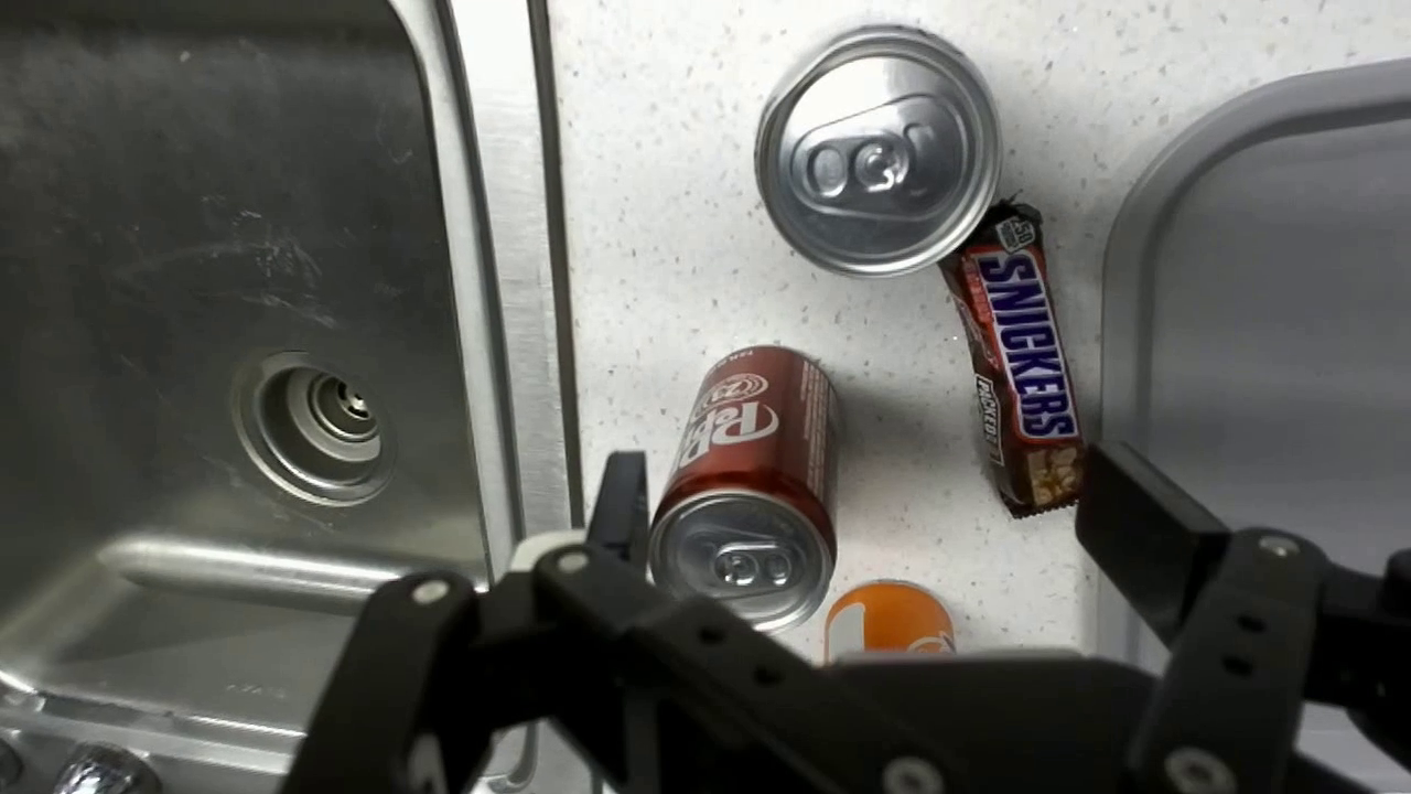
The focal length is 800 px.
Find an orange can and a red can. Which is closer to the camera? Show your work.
Orange can: pixel (889, 615), depth: about 34.4 cm
Red can: pixel (742, 547), depth: about 23.4 cm
Depths: 23.4 < 34.4
Answer: red can
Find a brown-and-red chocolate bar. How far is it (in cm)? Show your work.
Location: (997, 268)
Endpoints: (973, 366), (1062, 349)
Apparent size = sqrt((1062 - 973)^2 + (366 - 349)^2) = 91 px
Real size: about 3.1 cm
Depth = focal length * real size / apparent size = 800 * 3.1 / 91 = 27.3 cm
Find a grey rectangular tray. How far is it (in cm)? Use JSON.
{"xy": [1257, 282], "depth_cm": 27.8}
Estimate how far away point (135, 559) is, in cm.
57.7
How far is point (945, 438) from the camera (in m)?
0.324
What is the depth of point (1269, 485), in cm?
31.0
